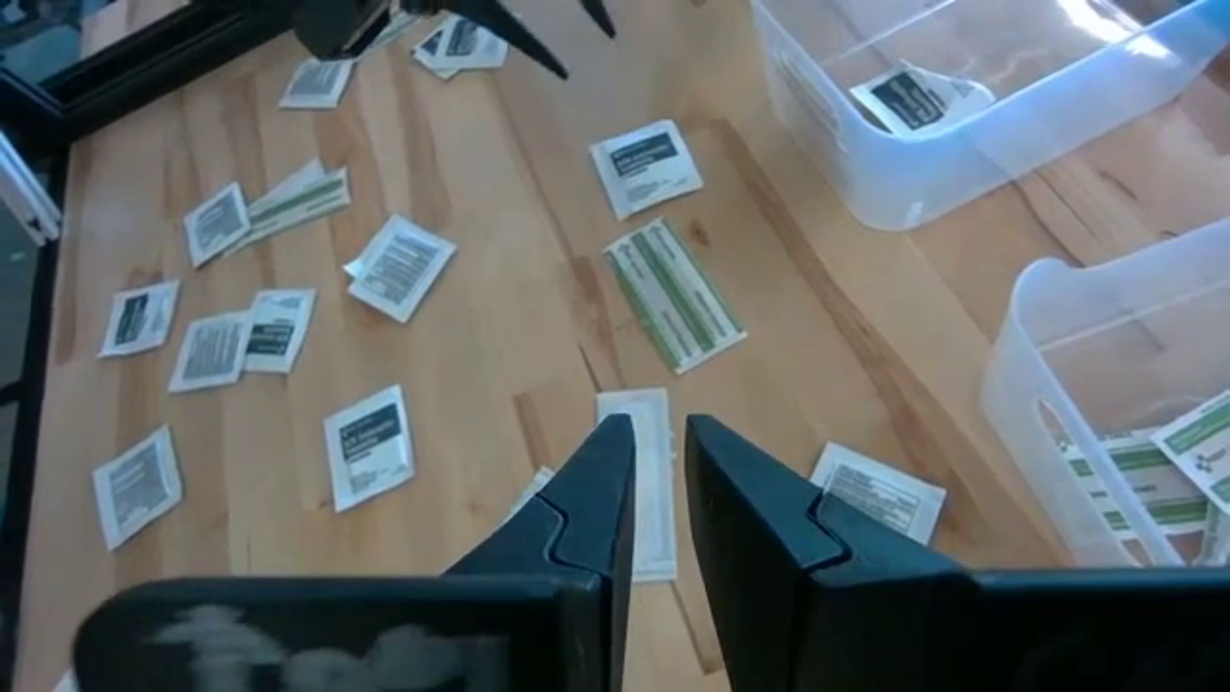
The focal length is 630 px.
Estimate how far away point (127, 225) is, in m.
0.476
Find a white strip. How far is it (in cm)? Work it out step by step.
Location: (660, 516)
Edge pixels: (631, 391), (652, 580)
Span in pixels = √((652 − 631)² + (580 − 391)²) = 190 px
Actual span ≈ 8.9 cm
Depth = focal length × actual span ÷ span in pixels = 630 × 8.9 ÷ 190 = 29.5 cm
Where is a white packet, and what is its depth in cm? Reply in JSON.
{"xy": [369, 443], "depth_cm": 34.1}
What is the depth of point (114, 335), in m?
0.429
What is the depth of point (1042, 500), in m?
0.248
